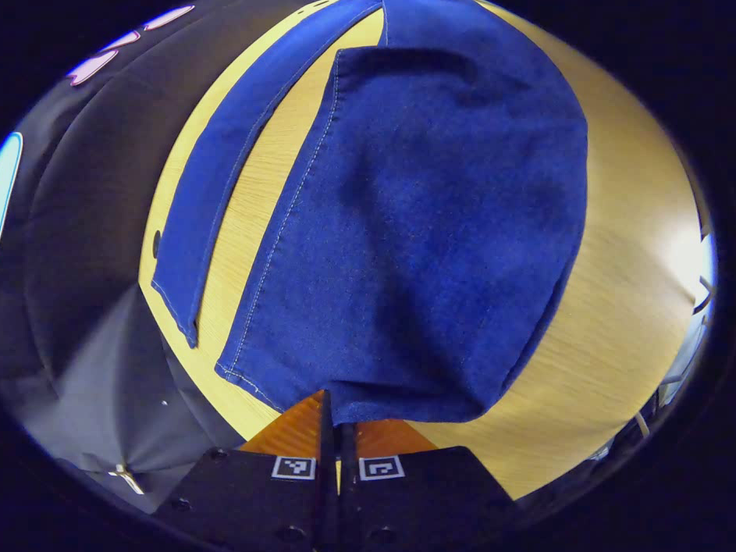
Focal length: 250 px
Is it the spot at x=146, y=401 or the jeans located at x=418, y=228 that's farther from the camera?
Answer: the spot at x=146, y=401
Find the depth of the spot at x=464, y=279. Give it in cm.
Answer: 10.4 centimetres
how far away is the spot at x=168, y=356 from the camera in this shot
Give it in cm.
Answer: 40.1 centimetres
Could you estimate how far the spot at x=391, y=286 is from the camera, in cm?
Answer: 12.3 centimetres
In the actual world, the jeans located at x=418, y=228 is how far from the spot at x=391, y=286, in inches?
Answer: 1.4 inches
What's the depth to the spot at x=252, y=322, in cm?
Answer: 17.7 centimetres
